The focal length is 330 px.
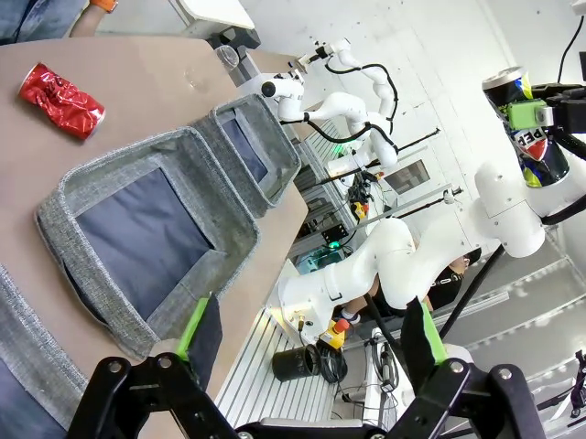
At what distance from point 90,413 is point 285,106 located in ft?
4.714

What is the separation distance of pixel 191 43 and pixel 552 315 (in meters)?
3.599

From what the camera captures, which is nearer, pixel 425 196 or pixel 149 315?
pixel 149 315

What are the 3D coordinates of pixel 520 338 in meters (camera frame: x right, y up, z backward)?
(2.145, -1.102, -2.555)

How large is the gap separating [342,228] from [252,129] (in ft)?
4.488

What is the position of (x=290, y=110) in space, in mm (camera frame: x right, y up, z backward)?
(-26, 496, -1398)

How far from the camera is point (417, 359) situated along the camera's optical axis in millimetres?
118

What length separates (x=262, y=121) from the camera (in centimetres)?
81.9

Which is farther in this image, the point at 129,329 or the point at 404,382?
the point at 404,382

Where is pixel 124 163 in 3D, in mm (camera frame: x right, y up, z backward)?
(-240, 85, -420)

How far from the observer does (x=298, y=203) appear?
0.958m

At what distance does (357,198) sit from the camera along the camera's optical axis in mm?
2217

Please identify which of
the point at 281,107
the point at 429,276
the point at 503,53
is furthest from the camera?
the point at 503,53

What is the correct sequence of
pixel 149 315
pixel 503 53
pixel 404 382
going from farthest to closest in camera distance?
pixel 503 53 > pixel 404 382 > pixel 149 315

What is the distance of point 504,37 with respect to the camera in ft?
8.185

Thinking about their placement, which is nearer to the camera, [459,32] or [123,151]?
[123,151]

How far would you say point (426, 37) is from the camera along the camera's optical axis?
2730mm

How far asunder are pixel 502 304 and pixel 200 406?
147.97 inches

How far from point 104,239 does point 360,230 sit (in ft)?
6.150

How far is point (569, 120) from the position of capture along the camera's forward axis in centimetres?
19.4

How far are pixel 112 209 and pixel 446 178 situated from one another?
3531mm

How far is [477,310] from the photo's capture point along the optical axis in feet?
10.267

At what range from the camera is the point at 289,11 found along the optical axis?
292.8cm
